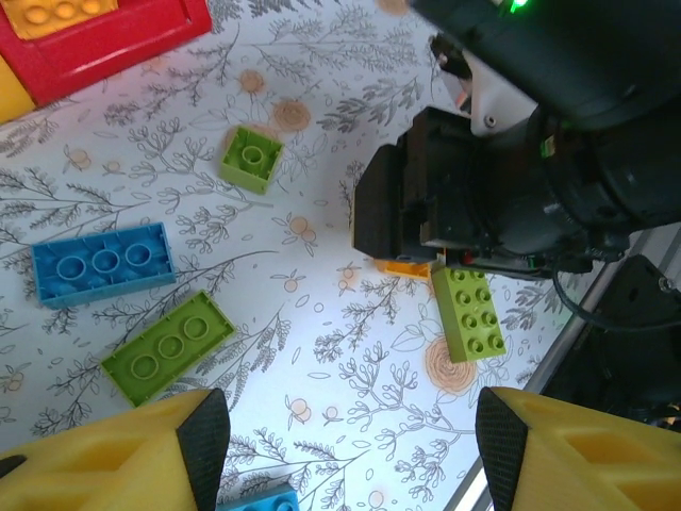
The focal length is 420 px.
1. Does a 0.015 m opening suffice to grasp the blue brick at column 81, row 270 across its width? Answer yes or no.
no
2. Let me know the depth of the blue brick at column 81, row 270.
Depth: 214 mm.
